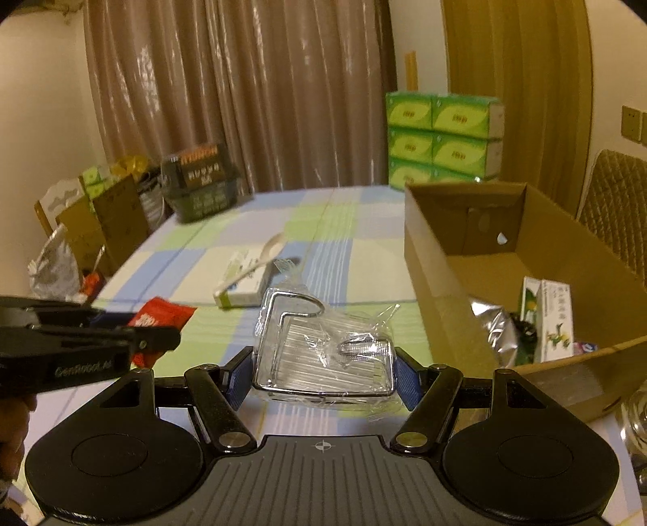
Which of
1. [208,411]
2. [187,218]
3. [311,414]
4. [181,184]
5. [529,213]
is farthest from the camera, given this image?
[187,218]

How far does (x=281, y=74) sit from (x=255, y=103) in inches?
8.17

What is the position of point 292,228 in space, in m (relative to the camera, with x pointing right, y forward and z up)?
(-0.061, 0.604, 0.104)

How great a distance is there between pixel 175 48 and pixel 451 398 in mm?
1811

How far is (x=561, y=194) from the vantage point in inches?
27.36

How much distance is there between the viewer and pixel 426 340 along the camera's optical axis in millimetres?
336

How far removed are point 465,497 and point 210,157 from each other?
745 mm

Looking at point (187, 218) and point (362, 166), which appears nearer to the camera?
point (187, 218)

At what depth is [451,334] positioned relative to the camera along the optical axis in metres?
0.229

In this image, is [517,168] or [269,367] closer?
[269,367]

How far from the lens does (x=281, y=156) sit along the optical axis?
1509mm

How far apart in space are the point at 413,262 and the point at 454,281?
174 mm

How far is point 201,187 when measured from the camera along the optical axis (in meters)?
0.650

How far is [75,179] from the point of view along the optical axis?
3.790ft

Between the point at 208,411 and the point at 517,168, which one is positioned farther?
the point at 517,168

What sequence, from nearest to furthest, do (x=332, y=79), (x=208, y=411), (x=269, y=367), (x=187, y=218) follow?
(x=208, y=411) → (x=269, y=367) → (x=187, y=218) → (x=332, y=79)

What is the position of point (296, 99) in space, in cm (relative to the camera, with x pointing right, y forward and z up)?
(-13.4, 135.4, 92.5)

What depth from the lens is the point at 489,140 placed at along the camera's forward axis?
18.63 inches

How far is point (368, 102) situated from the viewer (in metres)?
1.299

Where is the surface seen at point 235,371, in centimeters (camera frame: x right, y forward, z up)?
(-3.2, 10.3, -3.3)

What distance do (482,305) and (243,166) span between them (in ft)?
4.905

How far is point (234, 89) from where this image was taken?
1.262 m

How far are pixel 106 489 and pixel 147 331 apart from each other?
0.149m
